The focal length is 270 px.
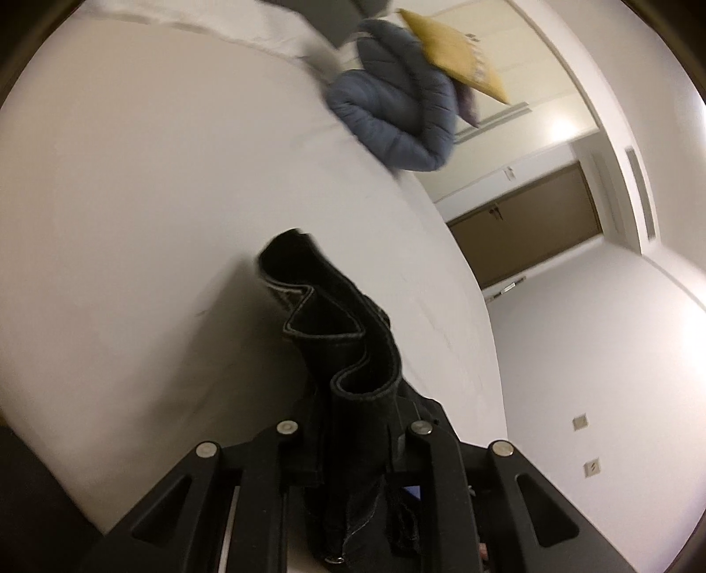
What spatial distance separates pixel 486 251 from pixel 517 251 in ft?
1.39

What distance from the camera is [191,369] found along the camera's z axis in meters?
0.15

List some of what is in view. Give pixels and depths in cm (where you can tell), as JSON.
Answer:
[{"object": "yellow cushion", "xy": [459, 57]}, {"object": "white bed", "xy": [154, 198], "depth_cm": 16.1}, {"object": "blue jacket", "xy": [392, 102], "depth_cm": 65.0}, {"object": "black pants", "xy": [335, 334]}]

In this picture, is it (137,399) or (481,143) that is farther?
(481,143)

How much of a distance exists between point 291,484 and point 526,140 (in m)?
2.78

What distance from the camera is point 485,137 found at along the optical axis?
1.86 meters

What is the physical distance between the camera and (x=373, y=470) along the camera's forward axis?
0.264ft

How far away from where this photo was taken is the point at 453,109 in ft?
2.13

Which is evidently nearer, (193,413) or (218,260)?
(193,413)

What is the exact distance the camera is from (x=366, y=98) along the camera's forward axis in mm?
634

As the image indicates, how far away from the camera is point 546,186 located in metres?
2.30

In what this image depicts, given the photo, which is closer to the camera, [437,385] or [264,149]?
[264,149]

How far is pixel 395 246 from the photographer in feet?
1.89

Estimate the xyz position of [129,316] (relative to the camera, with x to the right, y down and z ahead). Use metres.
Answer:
(-0.139, 0.009, 0.127)

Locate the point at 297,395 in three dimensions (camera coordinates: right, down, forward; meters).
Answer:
(-0.047, 0.081, 0.220)

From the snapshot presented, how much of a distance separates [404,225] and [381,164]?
26.5cm

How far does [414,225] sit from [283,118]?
0.52m

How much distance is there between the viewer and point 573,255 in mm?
2597
